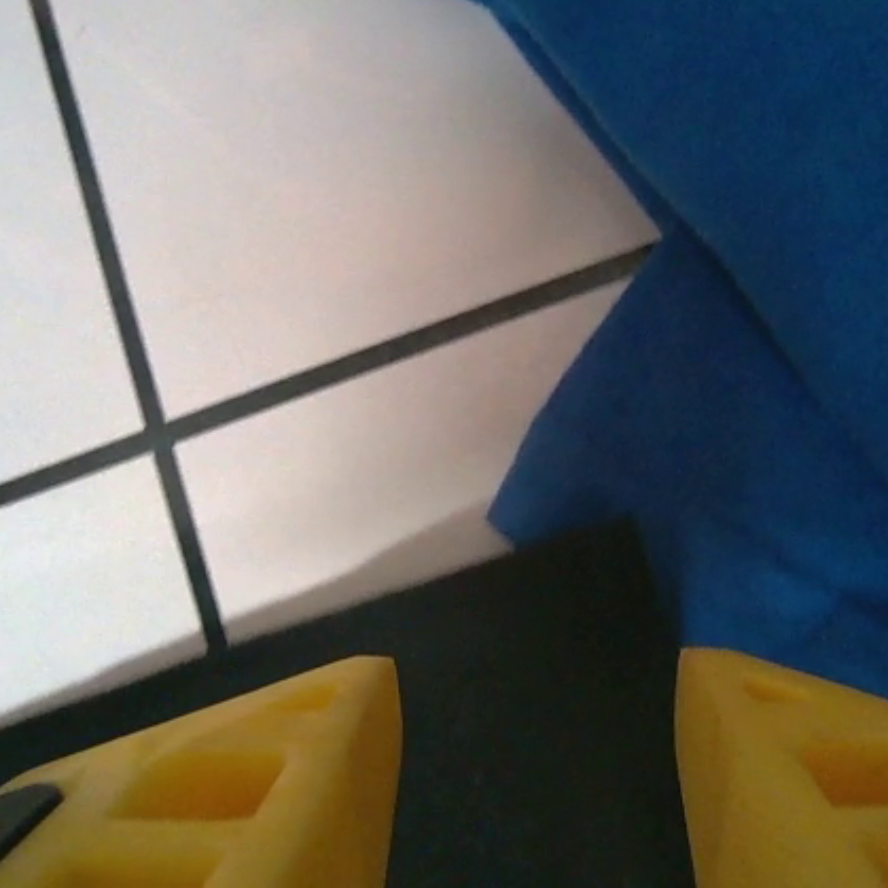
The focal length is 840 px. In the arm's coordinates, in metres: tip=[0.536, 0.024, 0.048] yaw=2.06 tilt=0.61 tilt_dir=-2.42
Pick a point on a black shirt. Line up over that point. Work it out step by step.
Black shirt: at (539, 719)
Spot straight below the gripper: (560, 658)
Offset right in the picture ≈ -0.003 m
Offset up in the picture ≈ -0.008 m
Picture right, in the arm's axes = (cos(yaw), sin(yaw)) = (cos(2.06), sin(2.06)) = (-0.470, 0.883)
Picture up, in the arm's axes = (-sin(yaw), cos(yaw)) = (-0.883, -0.470)
Move = offset right * picture right + offset up * picture up = -0.003 * (-0.470, 0.883) + (-0.008) * (-0.883, -0.470) = (0.008, 0.001) m
Target = tip + move = (0.536, 0.024) + (0.008, 0.001) = (0.544, 0.025) m
Distance to move = sqrt(0.008^2 + 0.001^2) = 0.008 m
Lined up before moving (within 0.02 m)? 0.008 < 0.02, so yes
